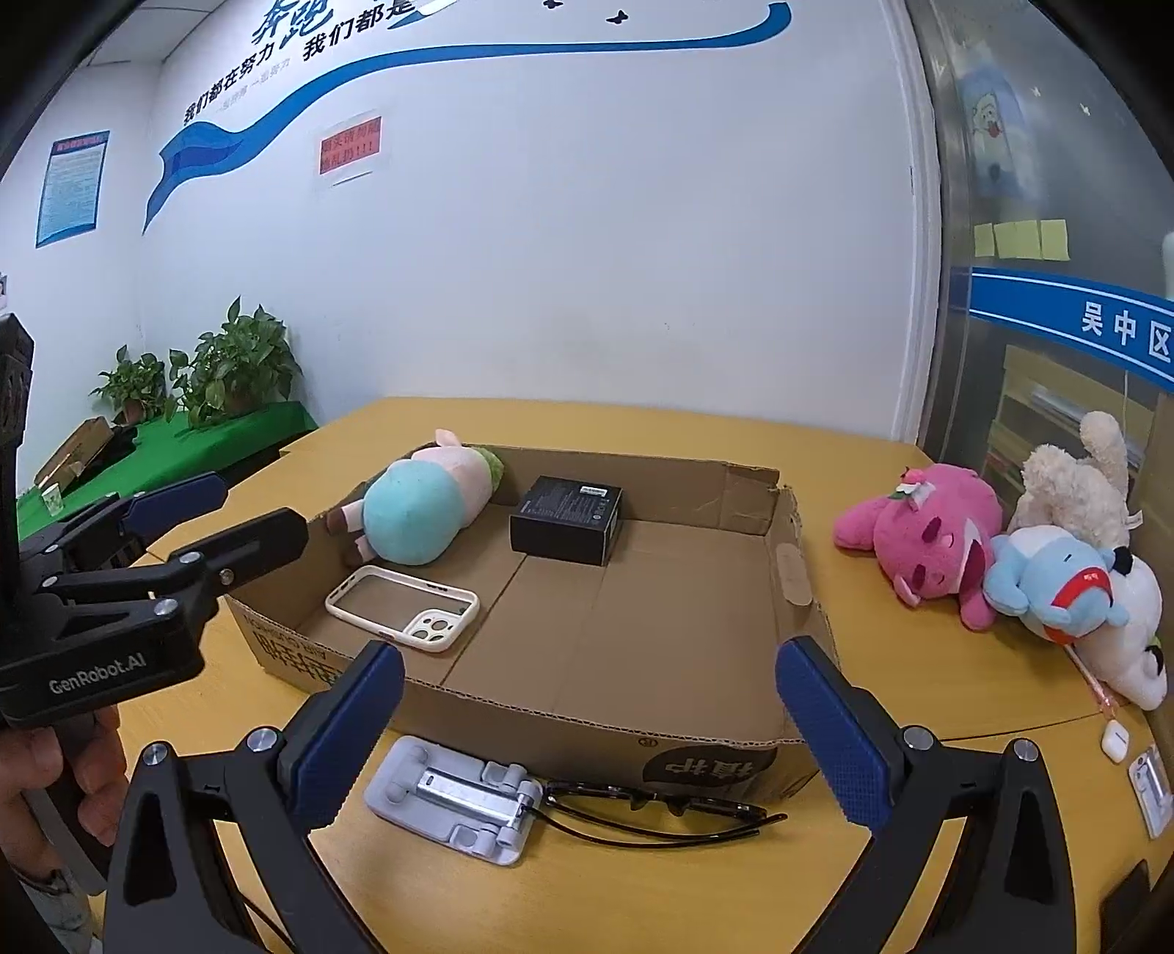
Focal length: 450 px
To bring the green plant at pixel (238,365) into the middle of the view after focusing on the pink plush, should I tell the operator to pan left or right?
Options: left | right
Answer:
left
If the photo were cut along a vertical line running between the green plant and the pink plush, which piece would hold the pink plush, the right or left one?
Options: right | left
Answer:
right
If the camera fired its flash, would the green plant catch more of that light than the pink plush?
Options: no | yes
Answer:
no
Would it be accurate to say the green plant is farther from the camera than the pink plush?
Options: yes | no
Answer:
yes
